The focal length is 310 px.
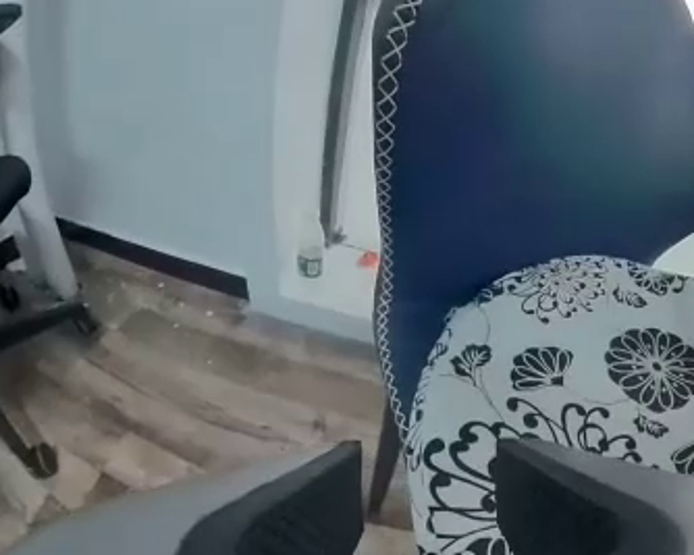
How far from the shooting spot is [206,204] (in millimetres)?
759

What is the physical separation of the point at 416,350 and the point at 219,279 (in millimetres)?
744

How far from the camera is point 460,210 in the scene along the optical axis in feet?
0.70

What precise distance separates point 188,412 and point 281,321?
0.31 metres

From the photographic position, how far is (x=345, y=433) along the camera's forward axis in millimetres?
597

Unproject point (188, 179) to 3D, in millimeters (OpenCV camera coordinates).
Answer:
(-389, -233, 742)

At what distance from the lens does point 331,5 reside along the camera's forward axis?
570 mm

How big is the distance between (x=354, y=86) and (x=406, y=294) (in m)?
0.69

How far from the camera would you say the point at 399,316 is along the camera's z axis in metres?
0.27

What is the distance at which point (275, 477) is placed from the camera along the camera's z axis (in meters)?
0.07

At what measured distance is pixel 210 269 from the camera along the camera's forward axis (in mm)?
859

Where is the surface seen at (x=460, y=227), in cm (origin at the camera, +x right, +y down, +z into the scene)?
(8.3, -3.8, 22.2)

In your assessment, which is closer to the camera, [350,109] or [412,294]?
[412,294]

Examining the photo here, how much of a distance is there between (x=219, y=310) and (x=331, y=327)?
1.021 ft

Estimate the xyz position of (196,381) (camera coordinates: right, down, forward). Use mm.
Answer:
(-344, 227, 683)

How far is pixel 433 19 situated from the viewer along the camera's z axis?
0.12 meters

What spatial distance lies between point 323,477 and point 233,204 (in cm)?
73.6

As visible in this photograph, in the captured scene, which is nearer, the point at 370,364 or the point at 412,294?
the point at 412,294

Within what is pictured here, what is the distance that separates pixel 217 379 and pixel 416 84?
713 millimetres

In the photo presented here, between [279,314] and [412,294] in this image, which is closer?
[412,294]

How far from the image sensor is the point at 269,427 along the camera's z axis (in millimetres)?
609
